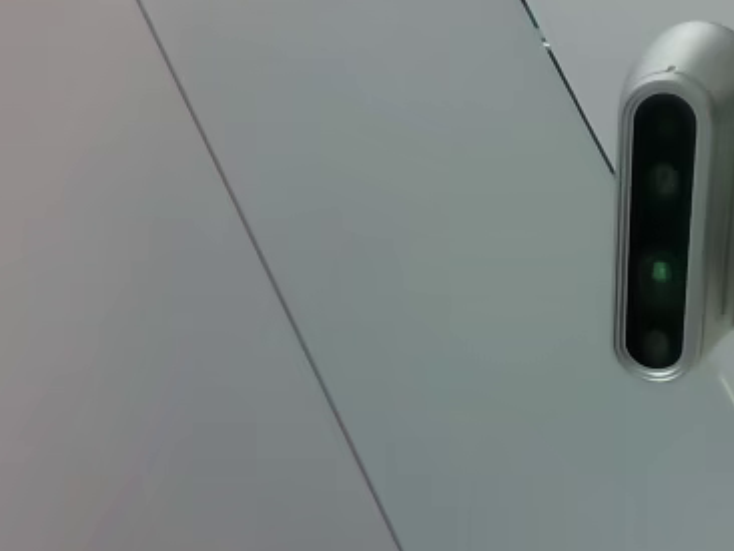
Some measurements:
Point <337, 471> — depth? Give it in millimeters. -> 569 mm from the camera.
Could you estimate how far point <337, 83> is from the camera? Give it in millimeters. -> It's roughly 684 mm from the lens.
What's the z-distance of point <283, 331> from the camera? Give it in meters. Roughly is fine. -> Close to 0.58 m.
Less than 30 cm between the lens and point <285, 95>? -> Nope.
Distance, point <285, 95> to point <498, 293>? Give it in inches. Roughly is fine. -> About 7 in apart.
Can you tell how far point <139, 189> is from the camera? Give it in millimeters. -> 556 mm.
